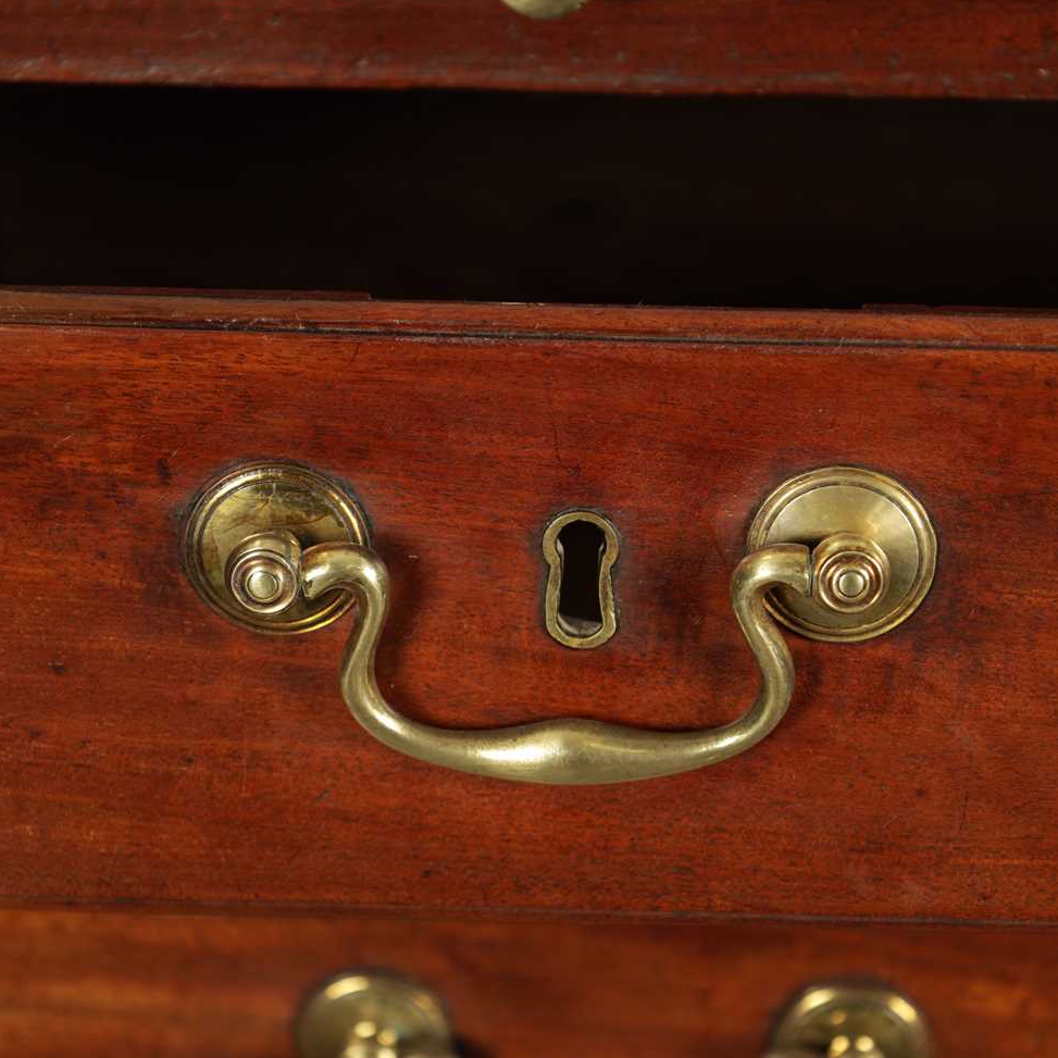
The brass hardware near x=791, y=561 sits thirty-seven centimetres from the camera.
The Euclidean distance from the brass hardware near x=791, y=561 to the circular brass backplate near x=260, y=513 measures nine centimetres.
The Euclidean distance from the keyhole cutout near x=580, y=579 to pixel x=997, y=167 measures seventeen centimetres.
